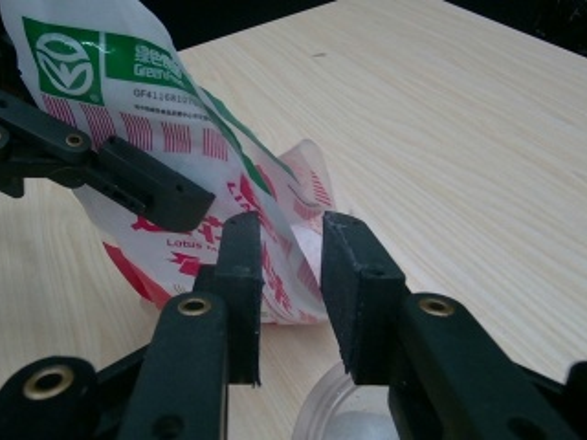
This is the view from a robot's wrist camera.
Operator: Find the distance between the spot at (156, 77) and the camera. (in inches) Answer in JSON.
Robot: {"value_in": 4.6}
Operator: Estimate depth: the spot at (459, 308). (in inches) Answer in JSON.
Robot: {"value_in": 2.9}
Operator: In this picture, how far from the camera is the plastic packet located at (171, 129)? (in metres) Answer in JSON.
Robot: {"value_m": 0.126}
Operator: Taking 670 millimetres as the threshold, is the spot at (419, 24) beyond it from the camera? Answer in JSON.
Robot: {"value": false}
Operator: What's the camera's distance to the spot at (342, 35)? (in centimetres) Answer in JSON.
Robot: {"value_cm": 48.4}
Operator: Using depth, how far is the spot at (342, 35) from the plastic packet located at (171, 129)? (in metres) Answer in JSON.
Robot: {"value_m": 0.418}
